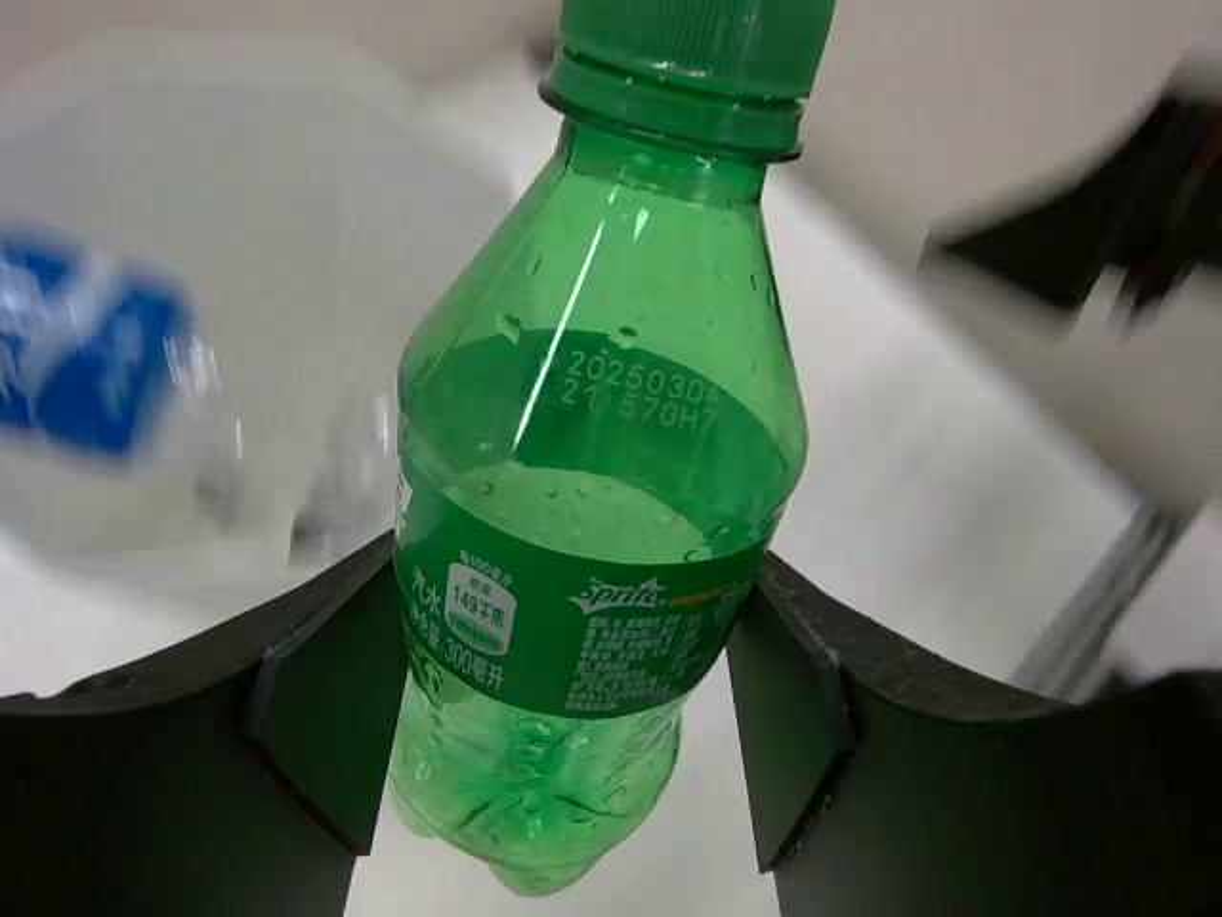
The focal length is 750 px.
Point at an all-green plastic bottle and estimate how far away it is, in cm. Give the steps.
Pixel: (590, 554)
Opposite edges: (400, 430), (806, 456)
Size in pixels = sqrt((806 - 400)**2 + (456 - 430)**2) = 407 px
Real size ~ 5.5 cm
Distance from the camera = focal length * real size / size in pixels = 750 * 5.5 / 407 = 10.1 cm
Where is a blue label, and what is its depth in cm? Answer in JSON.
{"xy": [86, 373], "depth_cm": 21.4}
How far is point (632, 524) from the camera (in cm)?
9.2
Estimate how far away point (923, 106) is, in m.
0.654
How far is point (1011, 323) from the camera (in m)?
0.704
